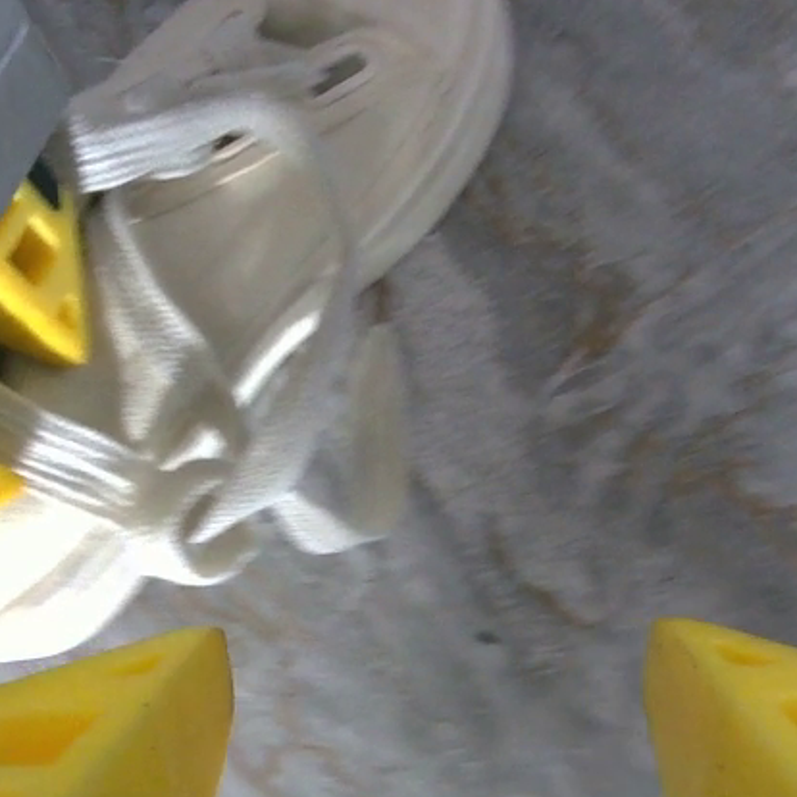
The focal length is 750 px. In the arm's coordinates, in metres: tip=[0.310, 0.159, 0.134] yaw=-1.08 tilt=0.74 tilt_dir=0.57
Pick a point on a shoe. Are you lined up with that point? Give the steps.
Shoe: pixel (280, 143)
Spot straight below the gripper: (467, 632)
Error right in the image ≈ -0.041 m
Error up in the image ≈ 0.120 m
Image right, in the arm's axes = (cos(yaw), sin(yaw)) = (cos(-1.08), sin(-1.08)) = (0.471, -0.882)
Image up, in the arm's axes = (-sin(yaw), cos(yaw)) = (0.882, 0.471)
Move = error right × image right + error up × image up = -0.041 × (0.471, -0.882) + 0.120 × (0.882, 0.471) = (0.087, 0.093) m
Goal = tip + move = (0.310, 0.159) + (0.087, 0.093) = (0.397, 0.252) m
Distance to move = √(0.087² + 0.093²) = 0.127 m
Lined up (within 0.02 m)? 0.127 ≥ 0.02, so no
